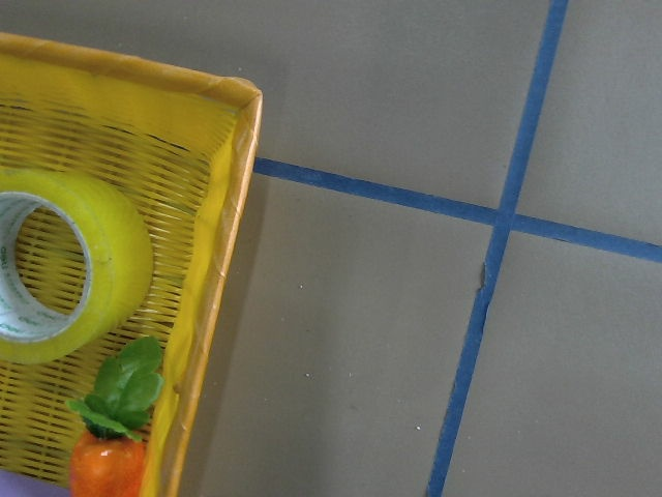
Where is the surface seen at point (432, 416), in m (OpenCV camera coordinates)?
(0.064, 0.108, 0.304)

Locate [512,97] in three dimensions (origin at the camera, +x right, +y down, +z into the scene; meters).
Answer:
(0.109, -0.090, 0.288)

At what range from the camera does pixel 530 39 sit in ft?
0.94

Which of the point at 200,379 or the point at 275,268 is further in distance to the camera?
the point at 275,268

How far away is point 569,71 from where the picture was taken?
285mm

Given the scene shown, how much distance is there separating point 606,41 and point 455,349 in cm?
20.5

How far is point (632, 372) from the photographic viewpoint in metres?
0.29

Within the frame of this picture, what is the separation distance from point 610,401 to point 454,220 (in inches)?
5.82

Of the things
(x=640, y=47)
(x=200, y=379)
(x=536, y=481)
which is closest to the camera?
(x=200, y=379)

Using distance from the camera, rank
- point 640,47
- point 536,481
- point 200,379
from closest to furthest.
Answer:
1. point 200,379
2. point 640,47
3. point 536,481

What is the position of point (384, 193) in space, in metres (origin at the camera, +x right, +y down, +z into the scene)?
(0.032, -0.033, 0.297)

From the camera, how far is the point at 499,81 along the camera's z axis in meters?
0.29

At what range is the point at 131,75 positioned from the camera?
24.1 centimetres

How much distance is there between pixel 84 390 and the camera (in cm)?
31.6

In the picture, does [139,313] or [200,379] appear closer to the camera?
[200,379]

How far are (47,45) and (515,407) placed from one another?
0.33 meters

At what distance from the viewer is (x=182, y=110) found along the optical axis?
0.849 ft

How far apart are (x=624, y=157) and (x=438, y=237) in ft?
0.39

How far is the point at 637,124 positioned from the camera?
0.929ft

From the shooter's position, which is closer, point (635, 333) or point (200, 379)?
point (200, 379)

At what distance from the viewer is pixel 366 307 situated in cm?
30.3

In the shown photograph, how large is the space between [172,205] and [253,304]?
0.267 ft
